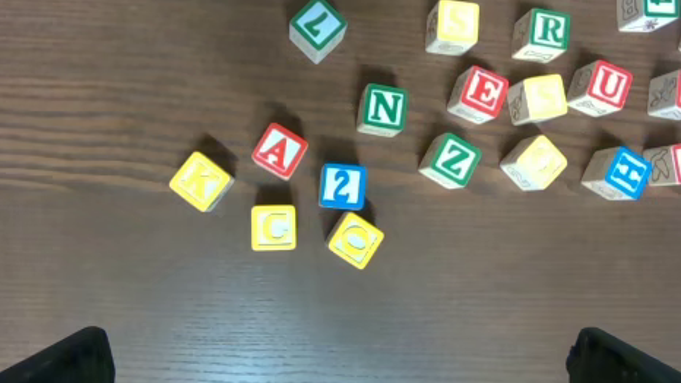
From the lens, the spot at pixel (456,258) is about 36.7 centimeters away.
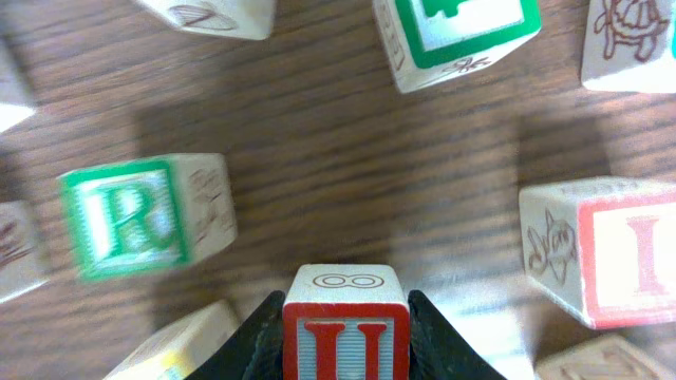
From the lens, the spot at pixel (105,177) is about 8.4 centimeters away.
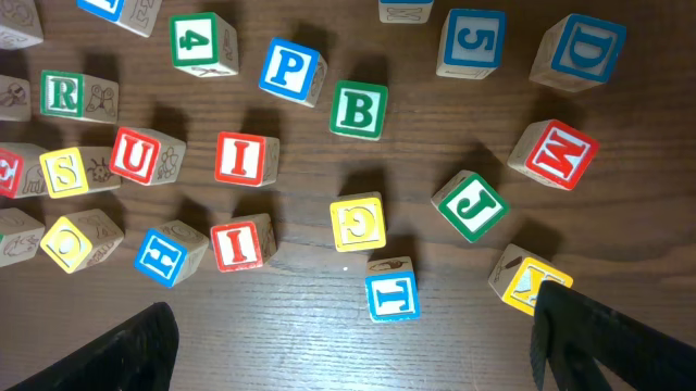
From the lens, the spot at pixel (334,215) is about 21.0 centimeters away.
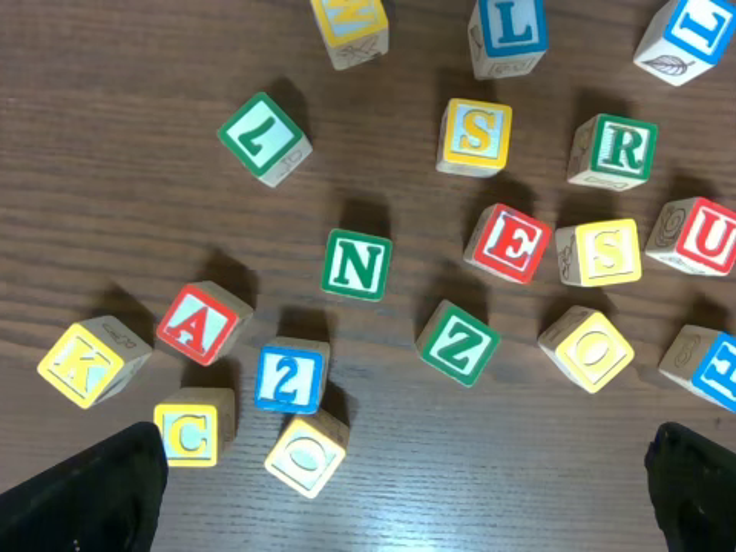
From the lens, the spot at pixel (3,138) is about 26.9 centimeters away.
